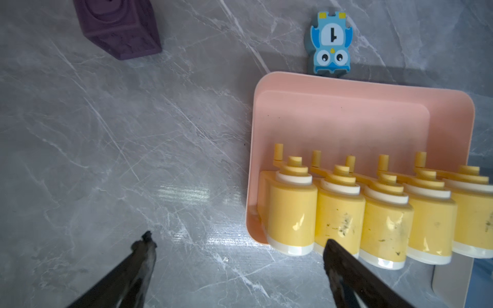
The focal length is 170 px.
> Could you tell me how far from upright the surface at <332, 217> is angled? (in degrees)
54
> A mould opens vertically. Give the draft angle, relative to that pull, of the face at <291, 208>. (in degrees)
73
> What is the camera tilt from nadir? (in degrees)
8
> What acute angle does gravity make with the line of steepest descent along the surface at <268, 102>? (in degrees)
90
